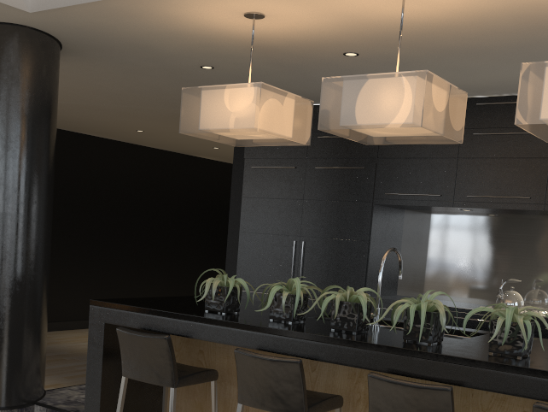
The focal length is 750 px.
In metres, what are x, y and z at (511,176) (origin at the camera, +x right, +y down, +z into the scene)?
(1.86, -0.22, 6.13)

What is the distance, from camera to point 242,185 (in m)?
7.55

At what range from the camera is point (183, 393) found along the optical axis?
4.56 meters

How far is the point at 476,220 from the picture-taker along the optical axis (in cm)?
695

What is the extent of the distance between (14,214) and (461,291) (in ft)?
13.3

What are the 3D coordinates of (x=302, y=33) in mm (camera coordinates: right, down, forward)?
(167, -1031, 4793)

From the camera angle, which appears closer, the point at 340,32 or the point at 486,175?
the point at 340,32

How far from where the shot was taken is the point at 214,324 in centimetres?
374

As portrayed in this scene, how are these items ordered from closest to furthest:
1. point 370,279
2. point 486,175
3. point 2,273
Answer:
1. point 2,273
2. point 486,175
3. point 370,279

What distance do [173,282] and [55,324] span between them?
2534 mm

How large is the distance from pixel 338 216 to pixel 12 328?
3.17 metres

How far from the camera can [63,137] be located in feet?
33.5

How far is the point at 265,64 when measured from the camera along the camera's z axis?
5676 millimetres

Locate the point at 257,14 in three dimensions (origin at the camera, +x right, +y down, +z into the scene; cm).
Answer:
(-10, -106, 443)

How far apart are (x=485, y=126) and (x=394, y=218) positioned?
127cm

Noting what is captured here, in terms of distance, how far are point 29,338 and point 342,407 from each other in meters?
2.32

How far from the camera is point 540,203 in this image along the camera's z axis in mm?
5993

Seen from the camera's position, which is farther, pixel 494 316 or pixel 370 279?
pixel 370 279

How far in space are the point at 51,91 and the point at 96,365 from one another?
6.73 feet

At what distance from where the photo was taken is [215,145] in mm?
10951

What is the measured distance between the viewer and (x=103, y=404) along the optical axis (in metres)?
4.17

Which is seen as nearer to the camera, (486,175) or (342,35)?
(342,35)

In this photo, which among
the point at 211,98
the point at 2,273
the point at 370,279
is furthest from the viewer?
the point at 370,279
